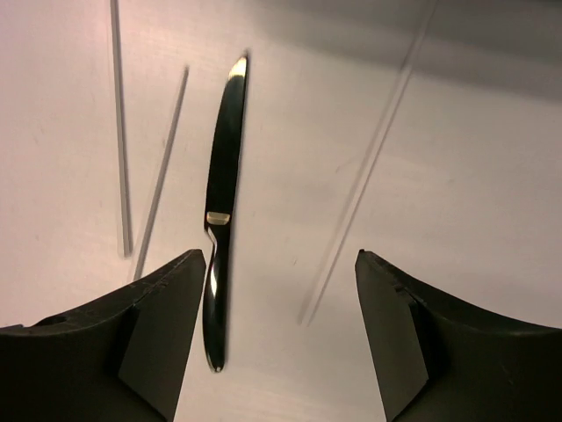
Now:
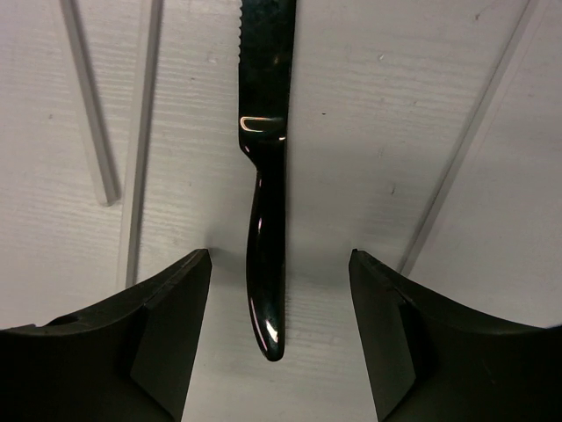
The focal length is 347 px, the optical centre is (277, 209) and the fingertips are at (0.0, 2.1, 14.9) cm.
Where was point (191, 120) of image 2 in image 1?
[179, 214]
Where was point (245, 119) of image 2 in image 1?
[208, 214]
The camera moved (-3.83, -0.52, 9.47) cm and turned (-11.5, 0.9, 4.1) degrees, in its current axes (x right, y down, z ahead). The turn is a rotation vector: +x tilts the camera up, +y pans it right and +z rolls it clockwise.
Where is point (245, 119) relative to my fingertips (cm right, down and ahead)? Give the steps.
Match in image 1: (208, 214)
Lens distortion: small
With the camera's turn undone = (208, 214) rotated by (11.5, -0.9, -4.1) degrees = (199, 149)
Parallax in x = 199 - 245 = -46 px
Pixels from centre = 199 - 277 = -78 px
Depth = (focal length · move right - pixels from centre · move ahead) / parallax = (347 · (-3.83) - (-78) · 9.47) / (-46) = (-1329.01 - (-738.66)) / (-46) = -590.35 / (-46) = 12.8 cm
Right of the camera = (x - centre x) · depth / focal length = (245 - 277) · 12.8 / 347 = -1.2 cm
Down from the camera = (y - centre y) · depth / focal length = (119 - 209) · 12.8 / 347 = -3.3 cm
Offset = (right, down, depth) - fingertips = (-1.2, -3.3, 12.8) - (0.0, 2.1, 14.9) = (-1.2, -5.4, -2.1) cm
Between the fingers? no
